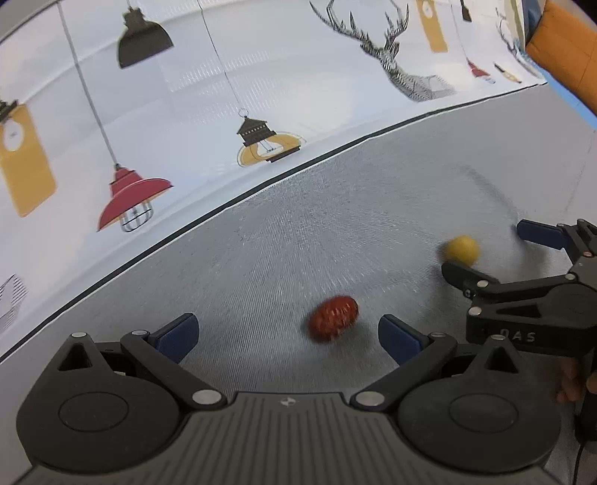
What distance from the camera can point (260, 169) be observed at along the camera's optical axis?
0.233 m

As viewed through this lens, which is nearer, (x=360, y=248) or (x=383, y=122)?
(x=360, y=248)

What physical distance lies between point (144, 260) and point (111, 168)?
0.350ft

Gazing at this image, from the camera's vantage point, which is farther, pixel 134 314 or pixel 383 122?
pixel 383 122

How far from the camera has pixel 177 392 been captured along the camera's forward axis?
0.060 m

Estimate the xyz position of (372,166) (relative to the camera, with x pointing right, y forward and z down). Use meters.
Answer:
(0.073, 0.233, -0.073)

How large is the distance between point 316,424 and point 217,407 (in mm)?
24

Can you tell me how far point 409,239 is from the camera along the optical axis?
0.194m

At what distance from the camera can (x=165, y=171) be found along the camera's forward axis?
0.233 metres

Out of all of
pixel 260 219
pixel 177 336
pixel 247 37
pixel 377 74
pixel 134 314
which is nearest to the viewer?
pixel 177 336

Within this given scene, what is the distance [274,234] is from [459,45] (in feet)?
1.760

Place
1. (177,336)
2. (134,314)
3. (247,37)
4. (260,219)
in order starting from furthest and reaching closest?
(247,37)
(260,219)
(134,314)
(177,336)

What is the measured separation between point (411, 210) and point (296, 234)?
3.79 inches

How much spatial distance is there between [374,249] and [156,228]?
170 mm

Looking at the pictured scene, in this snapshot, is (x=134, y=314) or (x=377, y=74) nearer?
(x=134, y=314)

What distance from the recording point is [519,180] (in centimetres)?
22.4

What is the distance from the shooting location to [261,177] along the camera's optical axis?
0.752 feet

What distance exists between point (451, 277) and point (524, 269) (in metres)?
0.089

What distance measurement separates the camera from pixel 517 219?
19.8 centimetres

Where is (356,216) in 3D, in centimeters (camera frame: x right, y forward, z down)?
(5.0, 20.6, -2.5)

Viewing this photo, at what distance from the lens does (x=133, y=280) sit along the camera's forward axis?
18.6cm

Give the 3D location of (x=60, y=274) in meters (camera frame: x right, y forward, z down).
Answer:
(-0.212, 0.190, 0.023)

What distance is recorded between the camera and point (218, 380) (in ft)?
0.494
